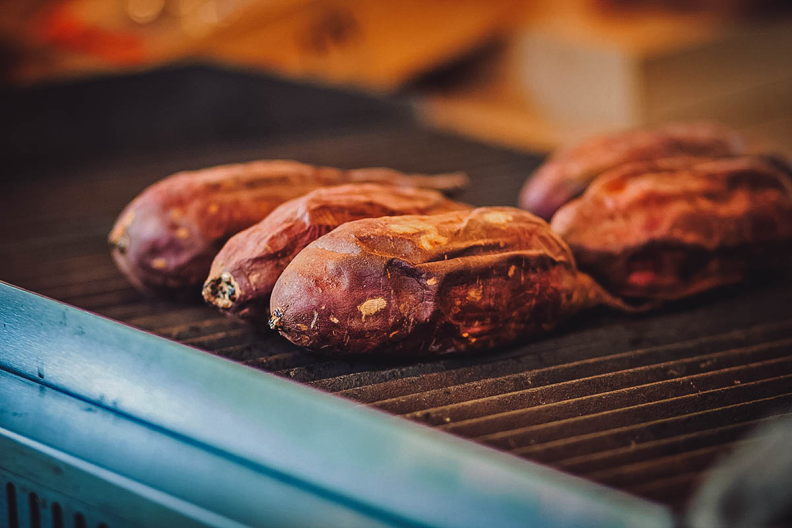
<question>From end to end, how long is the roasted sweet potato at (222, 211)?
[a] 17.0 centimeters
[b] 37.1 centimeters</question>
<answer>[a]</answer>
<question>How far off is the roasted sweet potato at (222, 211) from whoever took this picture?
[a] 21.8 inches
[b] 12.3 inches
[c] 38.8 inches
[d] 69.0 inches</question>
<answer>[a]</answer>
